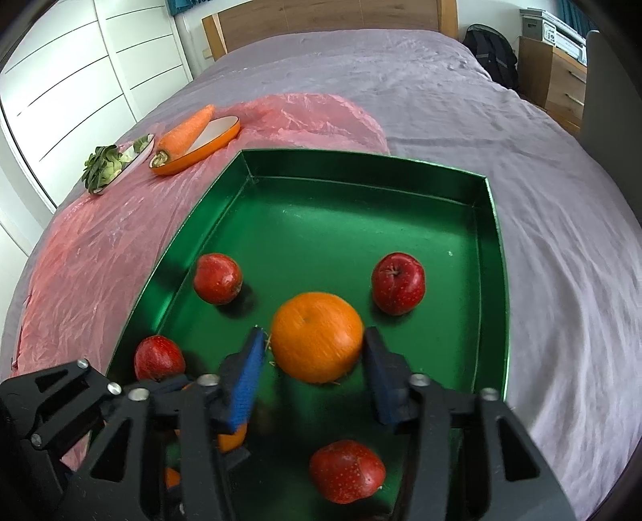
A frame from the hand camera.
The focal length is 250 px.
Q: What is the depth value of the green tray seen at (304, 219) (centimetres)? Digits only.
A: 19
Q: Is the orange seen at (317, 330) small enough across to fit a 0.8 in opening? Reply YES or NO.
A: NO.
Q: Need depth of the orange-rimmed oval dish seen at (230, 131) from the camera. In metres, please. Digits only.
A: 0.31
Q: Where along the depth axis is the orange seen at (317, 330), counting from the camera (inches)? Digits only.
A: 4
